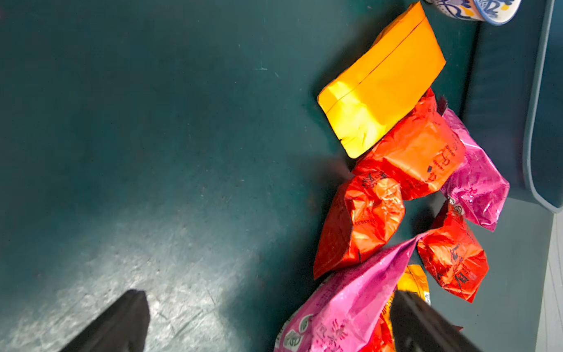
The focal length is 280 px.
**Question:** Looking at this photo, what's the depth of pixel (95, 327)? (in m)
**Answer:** about 0.075 metres

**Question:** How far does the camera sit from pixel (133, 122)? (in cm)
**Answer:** about 13.1 centimetres

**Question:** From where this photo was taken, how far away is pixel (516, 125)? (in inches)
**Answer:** about 9.6 inches

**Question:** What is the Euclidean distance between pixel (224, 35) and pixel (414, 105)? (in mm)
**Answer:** about 146 millimetres

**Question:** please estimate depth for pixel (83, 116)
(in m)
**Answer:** about 0.119 metres

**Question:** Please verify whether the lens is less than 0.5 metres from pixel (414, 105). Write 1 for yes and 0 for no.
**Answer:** 1

